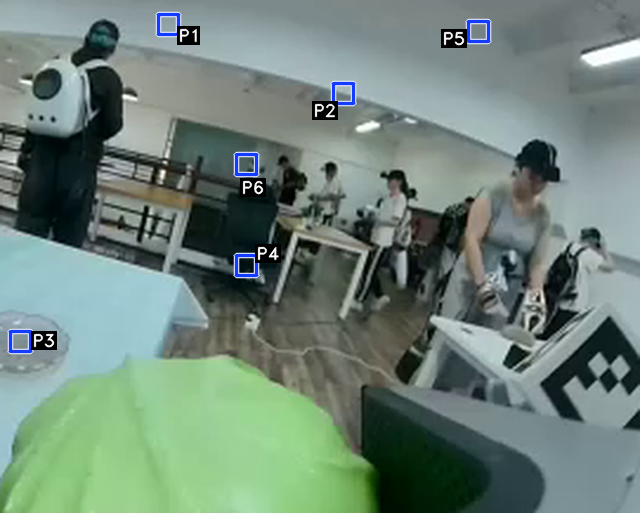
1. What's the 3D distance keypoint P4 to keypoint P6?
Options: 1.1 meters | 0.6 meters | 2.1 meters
2.1 meters
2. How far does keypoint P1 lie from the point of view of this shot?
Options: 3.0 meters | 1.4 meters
3.0 meters
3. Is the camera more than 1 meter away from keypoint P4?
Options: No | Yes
Yes
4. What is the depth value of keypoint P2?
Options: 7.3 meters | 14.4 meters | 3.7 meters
3.7 meters
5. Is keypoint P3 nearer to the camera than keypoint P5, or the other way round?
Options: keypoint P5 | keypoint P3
keypoint P3
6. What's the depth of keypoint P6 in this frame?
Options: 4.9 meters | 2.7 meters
4.9 meters
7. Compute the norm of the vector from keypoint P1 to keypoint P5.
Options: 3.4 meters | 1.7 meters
3.4 meters
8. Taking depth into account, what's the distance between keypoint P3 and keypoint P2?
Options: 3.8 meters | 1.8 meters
3.8 meters
